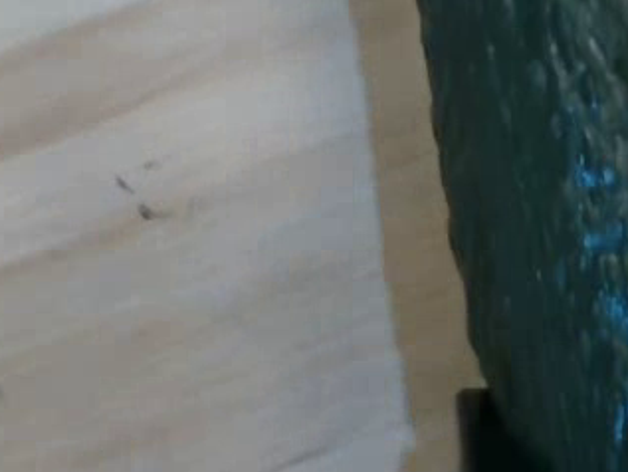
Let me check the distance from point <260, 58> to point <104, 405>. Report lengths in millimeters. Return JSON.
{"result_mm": 84}
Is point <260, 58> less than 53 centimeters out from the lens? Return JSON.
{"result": true}
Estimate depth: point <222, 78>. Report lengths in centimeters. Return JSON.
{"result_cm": 27.2}
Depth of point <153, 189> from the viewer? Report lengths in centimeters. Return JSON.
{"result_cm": 26.7}
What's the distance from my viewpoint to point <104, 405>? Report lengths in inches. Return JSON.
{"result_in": 10.1}
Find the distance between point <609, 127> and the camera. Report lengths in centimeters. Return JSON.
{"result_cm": 15.8}
